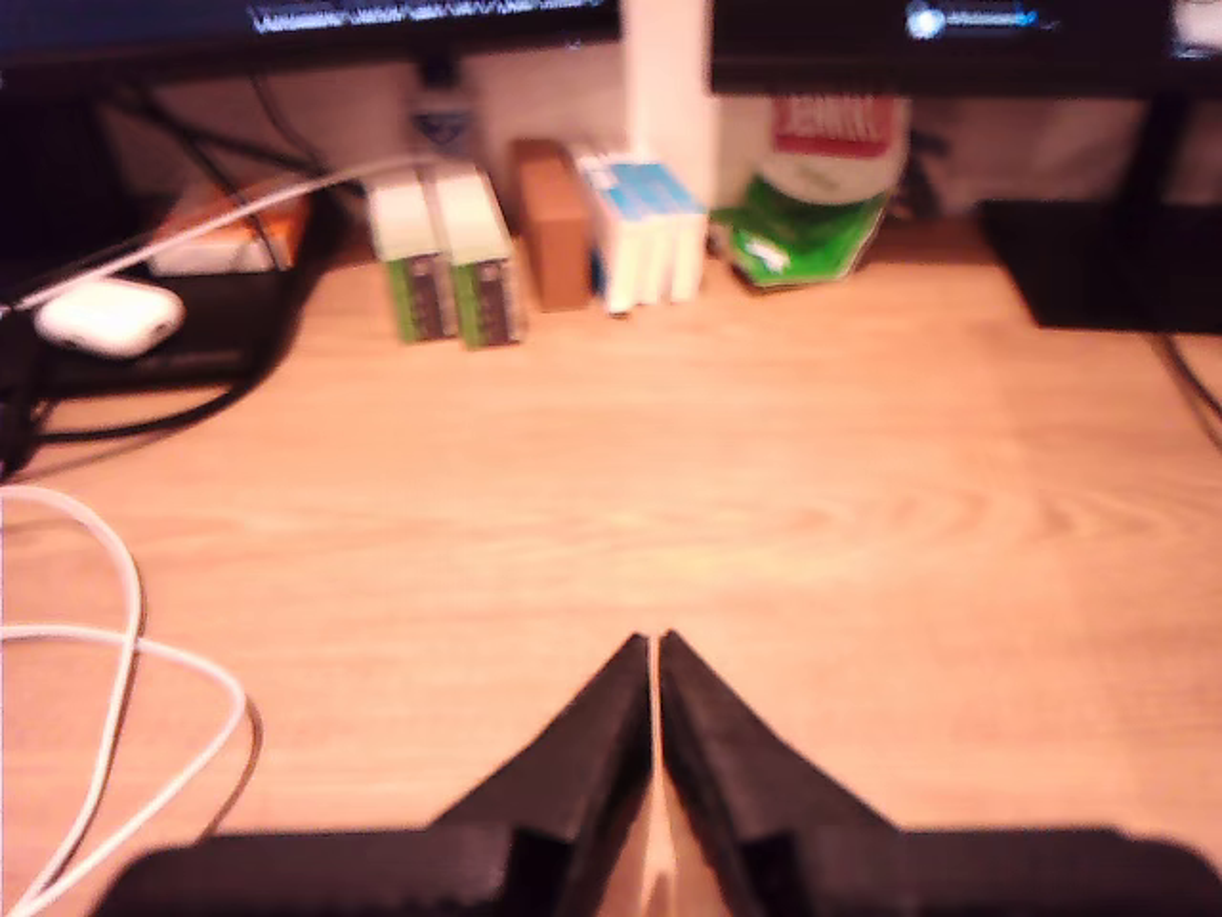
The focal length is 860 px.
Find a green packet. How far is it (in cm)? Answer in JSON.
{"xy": [812, 220], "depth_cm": 54.5}
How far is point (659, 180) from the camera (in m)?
0.521
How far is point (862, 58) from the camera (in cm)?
43.6
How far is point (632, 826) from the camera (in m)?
0.106
